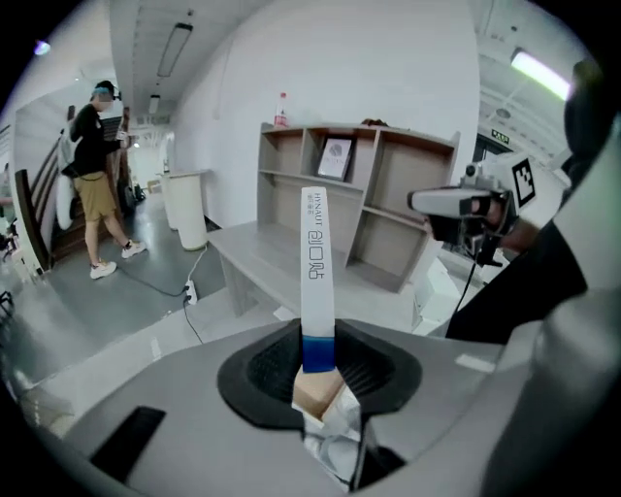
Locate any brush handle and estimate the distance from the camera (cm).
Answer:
brush handle not visible
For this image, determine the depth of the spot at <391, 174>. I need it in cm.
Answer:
roughly 51.8 cm
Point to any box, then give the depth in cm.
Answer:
<315, 256>, 11.1 cm
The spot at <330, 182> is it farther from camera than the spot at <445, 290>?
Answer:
no
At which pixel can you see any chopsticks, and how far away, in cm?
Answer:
chopsticks not found
